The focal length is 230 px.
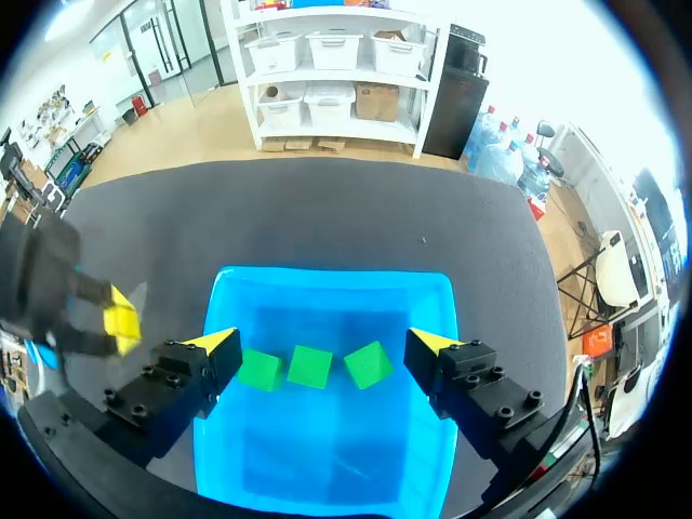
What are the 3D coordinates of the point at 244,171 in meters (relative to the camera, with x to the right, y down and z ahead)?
(-0.132, -0.122, 0.311)

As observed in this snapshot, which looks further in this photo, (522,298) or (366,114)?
(366,114)

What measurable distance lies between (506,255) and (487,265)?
0.138ft

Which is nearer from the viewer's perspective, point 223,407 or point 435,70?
point 223,407

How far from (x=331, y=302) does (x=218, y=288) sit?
87 mm

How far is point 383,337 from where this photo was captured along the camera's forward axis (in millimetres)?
192

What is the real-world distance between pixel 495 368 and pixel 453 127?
153.7cm

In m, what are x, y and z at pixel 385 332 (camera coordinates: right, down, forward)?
(0.048, 0.072, 0.194)

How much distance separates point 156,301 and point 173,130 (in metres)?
2.555

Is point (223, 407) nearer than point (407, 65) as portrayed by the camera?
Yes

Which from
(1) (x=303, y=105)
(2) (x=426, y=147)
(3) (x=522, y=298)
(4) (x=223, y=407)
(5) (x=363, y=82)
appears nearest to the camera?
(4) (x=223, y=407)

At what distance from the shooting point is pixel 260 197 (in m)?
0.284

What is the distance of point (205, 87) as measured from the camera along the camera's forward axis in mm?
2075

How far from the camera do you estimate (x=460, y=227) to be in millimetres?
254

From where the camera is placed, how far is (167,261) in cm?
24.2

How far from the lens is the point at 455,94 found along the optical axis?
0.948m

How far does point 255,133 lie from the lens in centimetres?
131.8

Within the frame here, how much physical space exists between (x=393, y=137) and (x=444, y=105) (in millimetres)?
405

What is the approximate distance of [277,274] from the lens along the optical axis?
150 mm

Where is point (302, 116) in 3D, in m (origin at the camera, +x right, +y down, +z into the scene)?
(-0.193, -0.868, 1.262)

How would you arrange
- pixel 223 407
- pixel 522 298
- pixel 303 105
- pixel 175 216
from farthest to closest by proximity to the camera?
pixel 303 105
pixel 175 216
pixel 522 298
pixel 223 407

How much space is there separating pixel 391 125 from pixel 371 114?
15.4 centimetres

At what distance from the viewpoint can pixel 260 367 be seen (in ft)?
0.506
